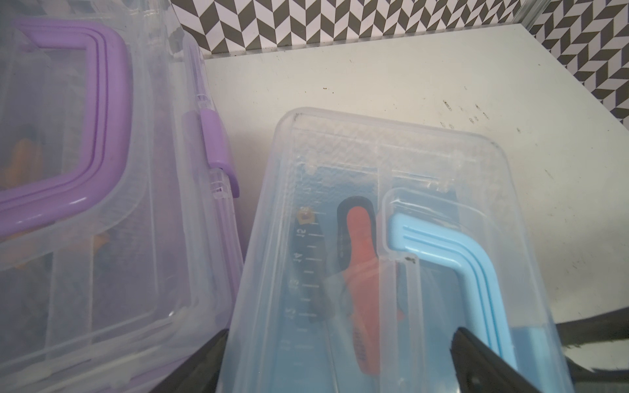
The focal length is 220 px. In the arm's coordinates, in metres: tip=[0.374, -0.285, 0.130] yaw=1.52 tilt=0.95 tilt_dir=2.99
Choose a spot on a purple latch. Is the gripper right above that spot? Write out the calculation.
Purple latch: at (99, 165)
Spot straight below the gripper: (306, 326)
Offset right in the image ≈ -0.104 m
Offset up in the image ≈ 0.061 m
Image right, in the arm's axes = (cos(yaw), sin(yaw)) = (cos(1.52), sin(1.52)) = (0.051, 0.999)
Image up, in the arm's axes = (-sin(yaw), cos(yaw)) = (-0.999, 0.051)
Move = offset right * image right + offset up * image up = -0.104 * (0.051, 0.999) + 0.061 * (-0.999, 0.051) = (-0.066, -0.101) m
New position = tip + move = (0.374, -0.285) + (-0.066, -0.101) = (0.308, -0.386) m
Length of the move = sqrt((-0.066)^2 + (-0.101)^2) = 0.121 m
Lined up (within 0.02 m)? 0.121 >= 0.02, so no
